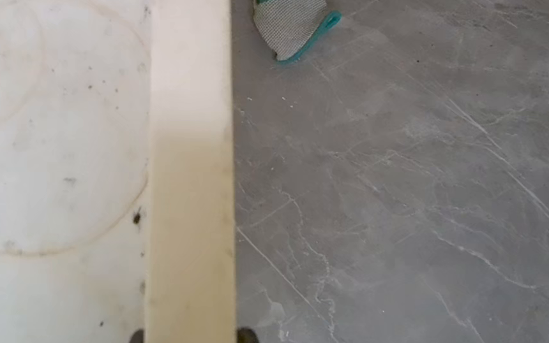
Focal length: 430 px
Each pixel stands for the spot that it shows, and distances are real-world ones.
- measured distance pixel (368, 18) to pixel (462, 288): 22 centimetres.
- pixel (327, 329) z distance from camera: 36 centimetres.
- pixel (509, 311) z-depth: 40 centimetres.
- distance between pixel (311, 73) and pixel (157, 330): 32 centimetres.
